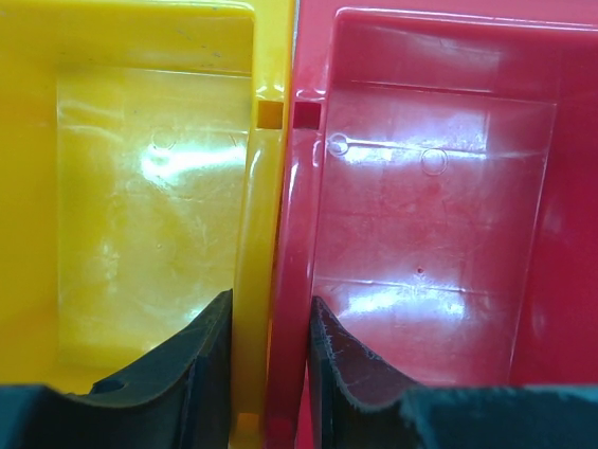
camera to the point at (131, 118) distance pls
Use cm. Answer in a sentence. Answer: The camera sees the point at (131, 118) at a depth of 18.7 centimetres.
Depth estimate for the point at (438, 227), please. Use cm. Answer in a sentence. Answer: From the lens, the point at (438, 227) is about 19.0 centimetres away.
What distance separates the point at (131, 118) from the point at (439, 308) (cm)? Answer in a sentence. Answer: Between the point at (131, 118) and the point at (439, 308), the distance is 16.8 centimetres.
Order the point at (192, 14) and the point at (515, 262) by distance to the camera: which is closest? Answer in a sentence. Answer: The nearer to the camera, of the point at (192, 14) and the point at (515, 262), is the point at (192, 14).
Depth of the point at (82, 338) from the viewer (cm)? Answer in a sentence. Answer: In camera coordinates, the point at (82, 338) has a depth of 19.9 centimetres.
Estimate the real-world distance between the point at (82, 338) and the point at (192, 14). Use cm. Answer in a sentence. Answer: A string stretched from the point at (82, 338) to the point at (192, 14) would measure 16.1 centimetres.
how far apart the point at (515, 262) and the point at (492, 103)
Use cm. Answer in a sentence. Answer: A string stretched from the point at (515, 262) to the point at (492, 103) would measure 7.4 centimetres.
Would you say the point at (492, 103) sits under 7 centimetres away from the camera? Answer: No.
